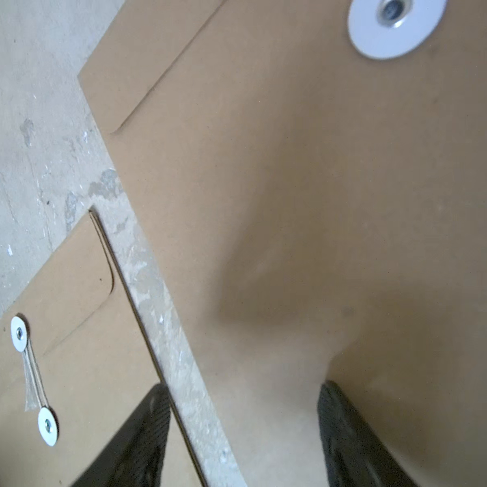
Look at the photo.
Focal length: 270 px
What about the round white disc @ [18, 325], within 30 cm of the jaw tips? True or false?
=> True
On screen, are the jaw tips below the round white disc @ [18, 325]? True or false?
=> True
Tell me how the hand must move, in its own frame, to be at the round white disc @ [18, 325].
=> Left by 16.9 cm, down by 5.5 cm, forward by 9.3 cm
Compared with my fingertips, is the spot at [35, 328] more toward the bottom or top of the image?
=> Top
